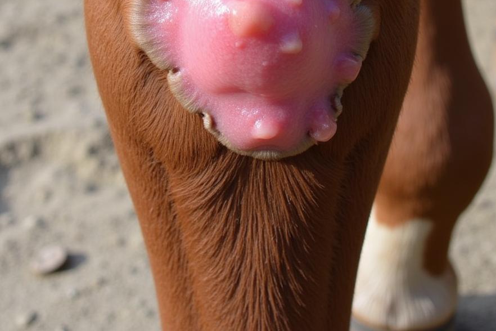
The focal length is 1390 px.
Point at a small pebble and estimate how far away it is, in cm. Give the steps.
Position in the image: (49, 260)
Endpoints: (31, 270), (66, 250)
Apparent span = √((66 − 31)² + (270 − 250)²) = 40 px
Real span ≈ 3.2 cm
Depth = focal length × real span ÷ apparent span = 1390 × 3.2 ÷ 40 = 111.2 cm
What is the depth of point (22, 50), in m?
1.436
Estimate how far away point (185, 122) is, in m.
0.699
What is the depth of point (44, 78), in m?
1.385
